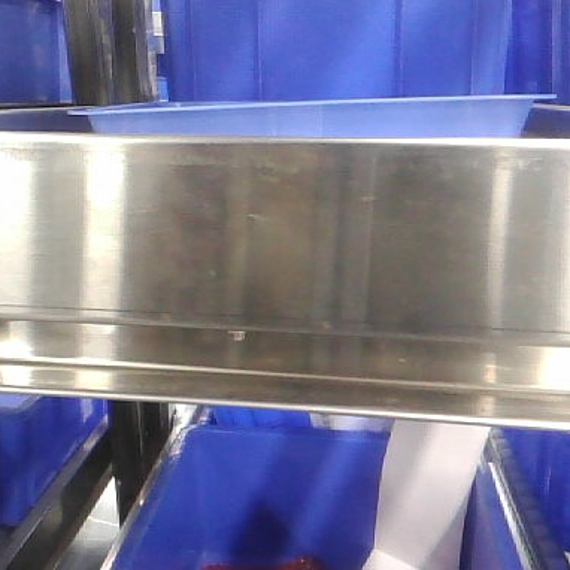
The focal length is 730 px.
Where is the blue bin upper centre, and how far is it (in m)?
(232, 26), 0.728 m
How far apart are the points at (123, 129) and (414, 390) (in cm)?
30.6
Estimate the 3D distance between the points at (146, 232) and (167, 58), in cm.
54.6
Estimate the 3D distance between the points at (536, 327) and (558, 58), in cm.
69.1
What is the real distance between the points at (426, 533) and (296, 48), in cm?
54.5
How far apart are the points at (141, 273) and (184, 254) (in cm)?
1.8
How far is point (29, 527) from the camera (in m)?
0.971
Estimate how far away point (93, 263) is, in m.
0.268
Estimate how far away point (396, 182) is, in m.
0.245
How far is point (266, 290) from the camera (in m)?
0.261
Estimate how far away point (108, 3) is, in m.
0.984
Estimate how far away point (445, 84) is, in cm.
71.2
